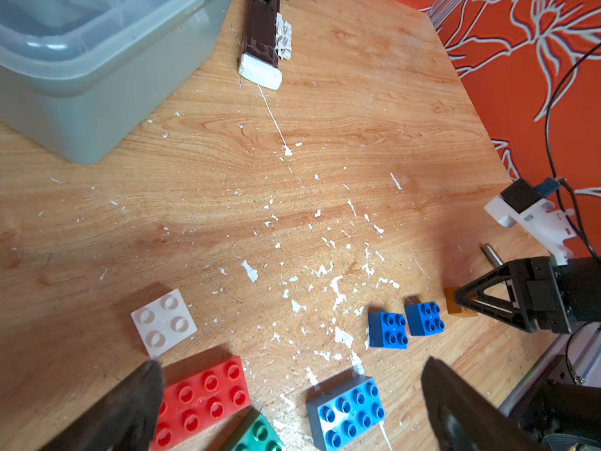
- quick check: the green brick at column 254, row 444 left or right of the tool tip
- left
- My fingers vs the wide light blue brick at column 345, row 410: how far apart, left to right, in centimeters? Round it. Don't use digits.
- right by five centimetres
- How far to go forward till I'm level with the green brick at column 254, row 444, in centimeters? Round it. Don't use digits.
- three centimetres
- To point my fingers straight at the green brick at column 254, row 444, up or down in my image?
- down
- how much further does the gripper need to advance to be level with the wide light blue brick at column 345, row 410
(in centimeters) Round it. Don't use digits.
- six centimetres
